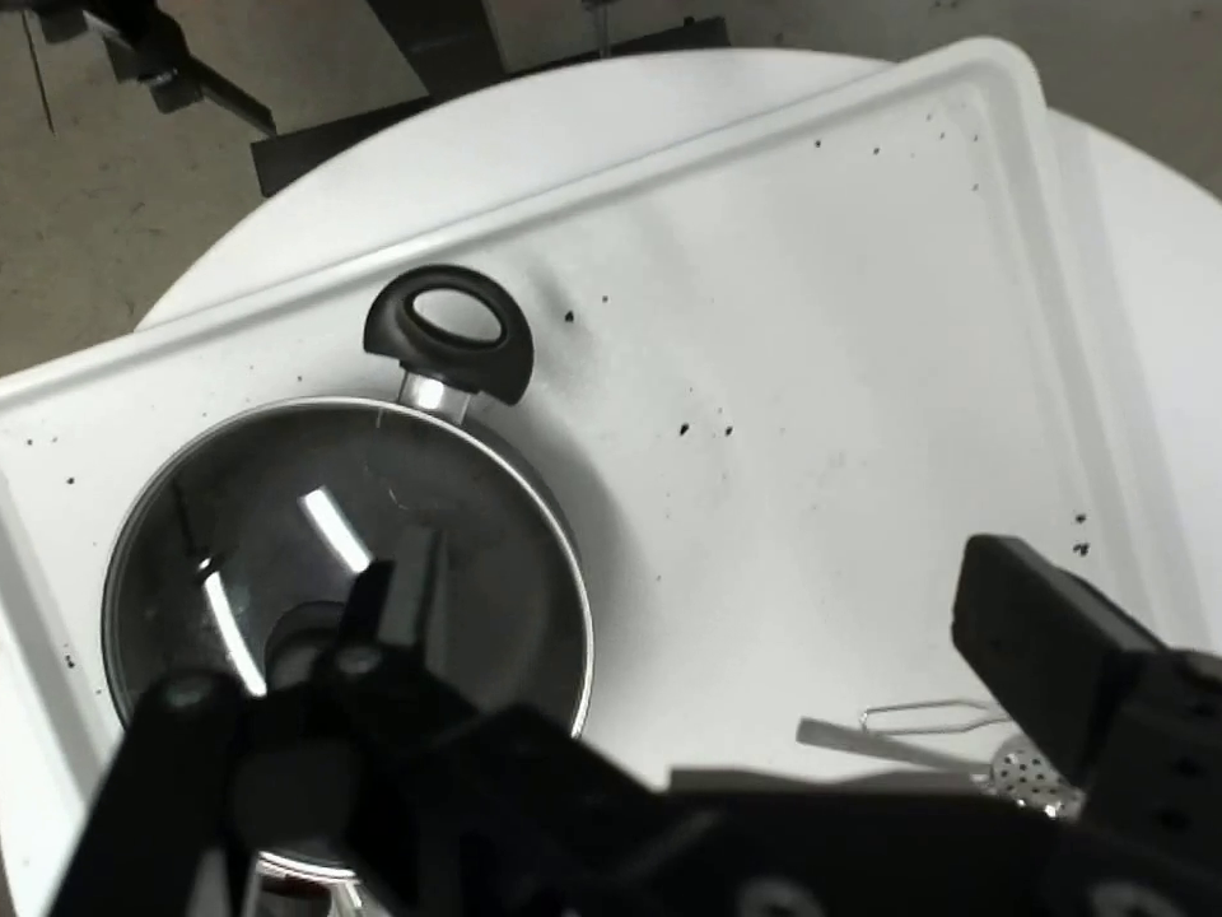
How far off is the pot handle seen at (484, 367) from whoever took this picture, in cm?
About 43.6 centimeters from the camera.
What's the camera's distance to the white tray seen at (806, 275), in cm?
The depth is 51.7 centimeters.
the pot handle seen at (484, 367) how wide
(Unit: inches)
Just about 2.1 inches.
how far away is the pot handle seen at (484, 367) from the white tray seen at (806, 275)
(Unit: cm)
approx 20.1 centimeters
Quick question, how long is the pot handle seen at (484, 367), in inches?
Probably 3.0 inches.
